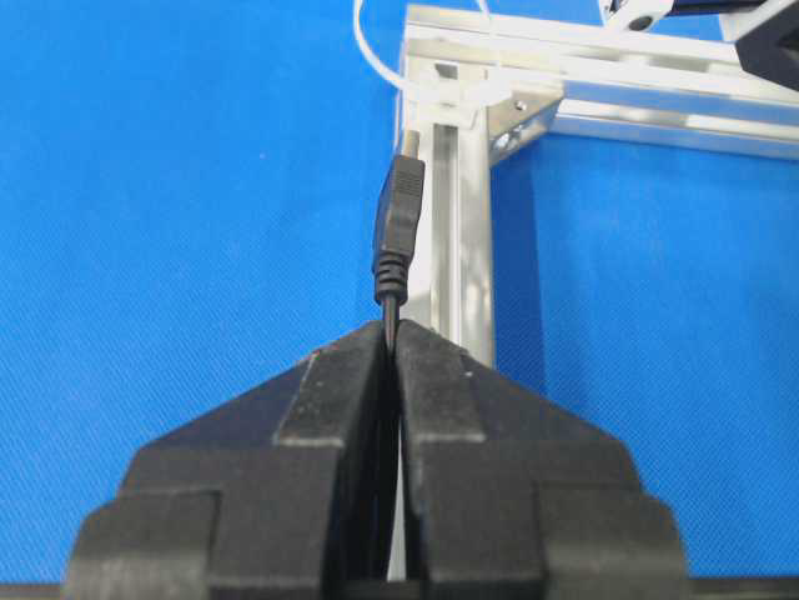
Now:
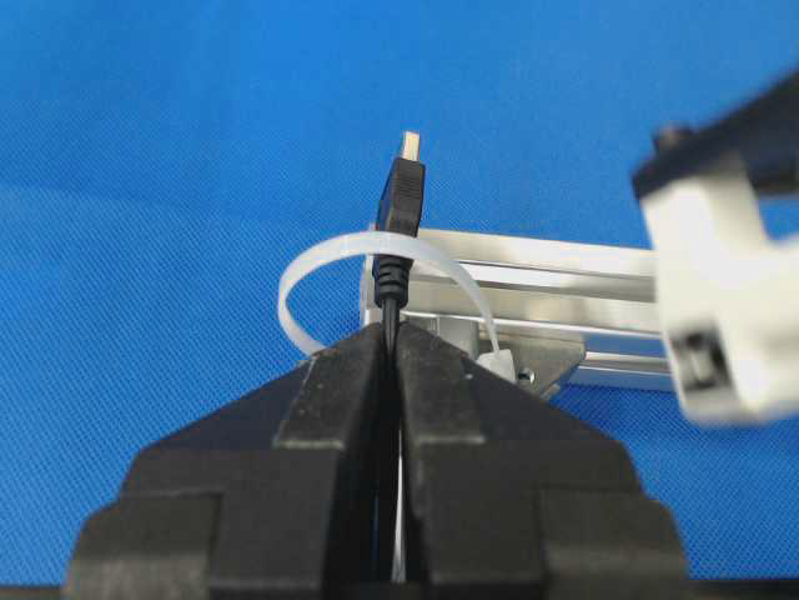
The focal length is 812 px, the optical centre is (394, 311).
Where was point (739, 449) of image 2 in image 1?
[676, 181]
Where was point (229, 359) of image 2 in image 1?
[302, 108]
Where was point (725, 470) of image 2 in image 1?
[664, 193]
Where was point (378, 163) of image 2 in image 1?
out of view
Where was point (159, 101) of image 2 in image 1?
out of view
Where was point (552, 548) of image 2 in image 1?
on the gripper
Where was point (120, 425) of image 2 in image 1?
[228, 145]
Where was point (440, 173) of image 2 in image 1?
out of view
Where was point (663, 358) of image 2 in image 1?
[620, 107]
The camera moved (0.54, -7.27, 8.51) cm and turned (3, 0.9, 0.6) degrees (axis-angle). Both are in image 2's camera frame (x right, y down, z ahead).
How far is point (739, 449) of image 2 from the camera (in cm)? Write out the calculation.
In image 1: (676, 181)
Lens distortion: small
Corrected for the turn = (676, 181) rotated by (-3, -0.9, -0.6) degrees = (659, 222)
Parallax in y = 222 − 449 = -227 px
Pixels from centre = 222 − 311 = -89 px
Depth = (focal length × move down − pixels from centre × move ahead) / parallax = (812 × (-7.27) − (-89) × 8.51) / (-227) = (-5903.24 − (-757.39)) / (-227) = -5145.85 / (-227) = 22.7 cm
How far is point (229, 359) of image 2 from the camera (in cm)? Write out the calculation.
In image 1: (302, 108)
Lens distortion: small
Corrected for the turn = (302, 108) rotated by (-3, -0.9, -0.6) degrees = (288, 153)
Parallax in y = 153 − 359 = -206 px
Pixels from centre = 153 − 311 = -158 px
Depth = (focal length × move down − pixels from centre × move ahead) / parallax = (812 × (-7.27) − (-158) × 8.51) / (-206) = (-5903.24 − (-1344.58)) / (-206) = -4558.66 / (-206) = 22.1 cm
